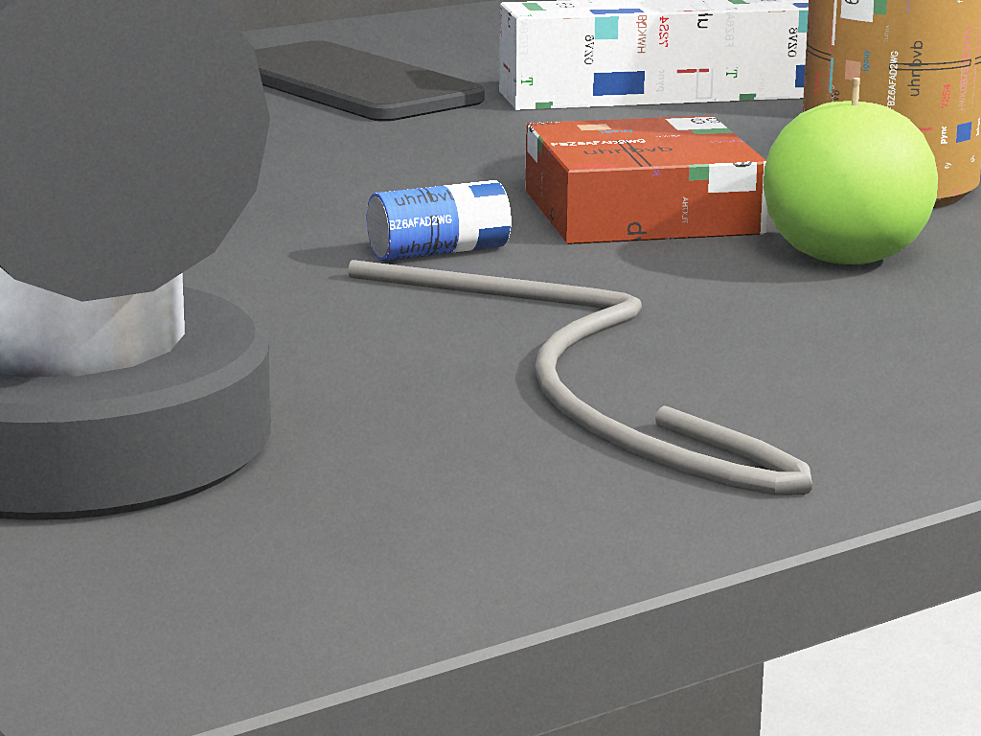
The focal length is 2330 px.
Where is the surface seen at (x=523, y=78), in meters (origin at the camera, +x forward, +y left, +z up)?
(1.113, -0.016, 0.138)

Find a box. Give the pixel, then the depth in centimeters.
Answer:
(650, 52), 112.1 centimeters

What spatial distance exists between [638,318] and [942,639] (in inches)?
64.18

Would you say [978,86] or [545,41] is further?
[545,41]

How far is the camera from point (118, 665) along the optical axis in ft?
1.888

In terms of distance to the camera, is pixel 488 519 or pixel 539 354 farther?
pixel 539 354

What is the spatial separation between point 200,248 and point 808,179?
0.944ft

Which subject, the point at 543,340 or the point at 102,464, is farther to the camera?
the point at 543,340

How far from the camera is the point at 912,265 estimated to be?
0.890m

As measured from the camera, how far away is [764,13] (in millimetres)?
1126

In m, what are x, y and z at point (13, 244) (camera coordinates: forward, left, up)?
(0.629, 0.129, 0.033)

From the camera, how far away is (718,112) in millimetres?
1119

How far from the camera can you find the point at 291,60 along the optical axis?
3.870ft

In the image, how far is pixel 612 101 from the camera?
1.126 meters

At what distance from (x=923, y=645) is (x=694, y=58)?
4.450ft

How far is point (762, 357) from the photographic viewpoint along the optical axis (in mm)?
791

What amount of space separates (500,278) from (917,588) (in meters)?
0.236

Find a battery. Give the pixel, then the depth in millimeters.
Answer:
(438, 219), 883 millimeters

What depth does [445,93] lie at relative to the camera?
1116 millimetres
